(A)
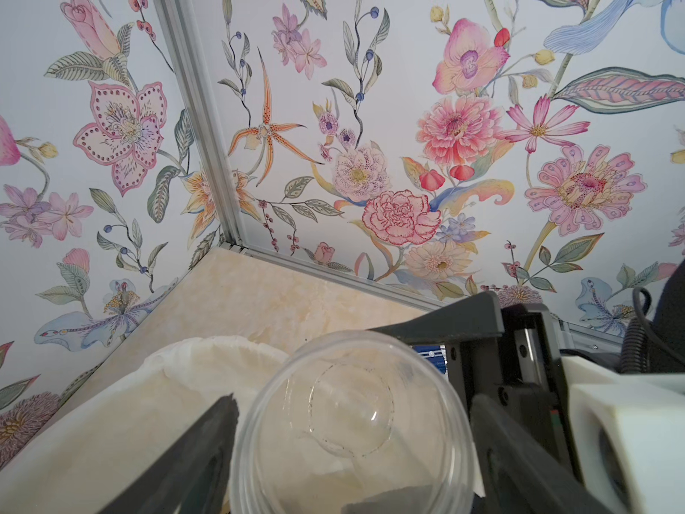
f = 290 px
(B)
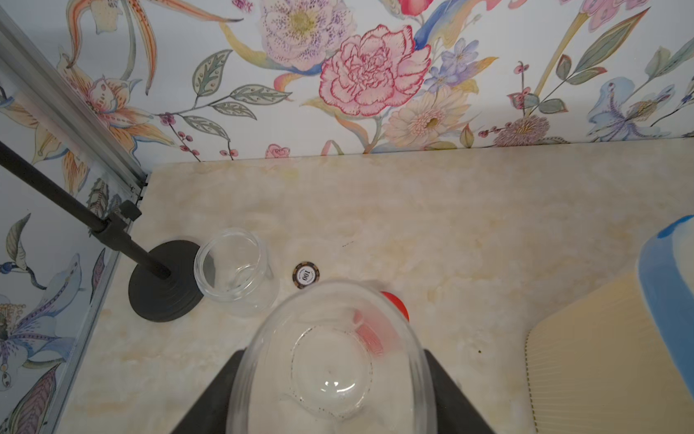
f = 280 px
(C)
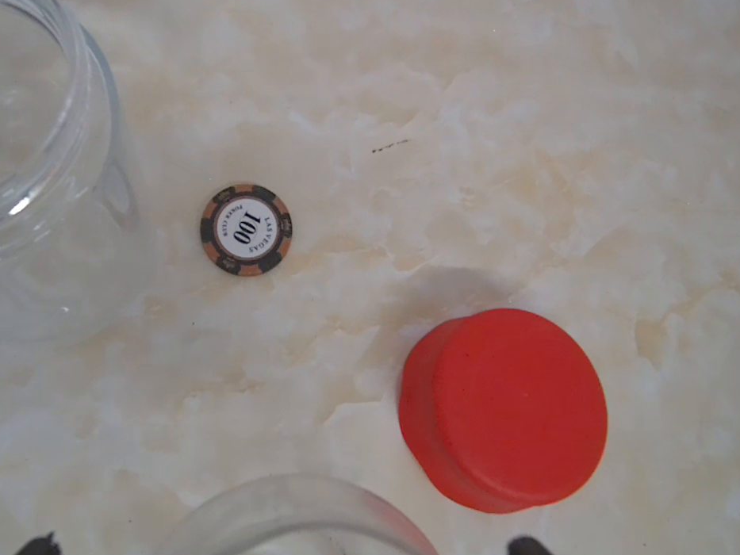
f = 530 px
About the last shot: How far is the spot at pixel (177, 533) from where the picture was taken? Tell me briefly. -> Looks like 18.3 centimetres.
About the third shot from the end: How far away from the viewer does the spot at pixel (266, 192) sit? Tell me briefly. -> Depth: 66.3 centimetres.
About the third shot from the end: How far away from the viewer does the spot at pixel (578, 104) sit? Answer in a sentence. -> It's roughly 37.2 centimetres from the lens.
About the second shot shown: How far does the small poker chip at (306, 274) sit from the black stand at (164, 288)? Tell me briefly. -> Around 19.4 centimetres, point to point.
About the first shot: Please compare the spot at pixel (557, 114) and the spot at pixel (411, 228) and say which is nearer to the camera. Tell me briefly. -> the spot at pixel (557, 114)
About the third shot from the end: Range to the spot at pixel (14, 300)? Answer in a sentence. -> It's roughly 38.9 centimetres from the lens.
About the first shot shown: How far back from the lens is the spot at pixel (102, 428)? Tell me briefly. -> Roughly 19.9 centimetres.
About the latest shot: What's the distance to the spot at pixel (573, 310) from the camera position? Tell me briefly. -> Maybe 25.1 centimetres.
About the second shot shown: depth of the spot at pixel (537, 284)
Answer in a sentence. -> It's roughly 41.1 centimetres from the lens.
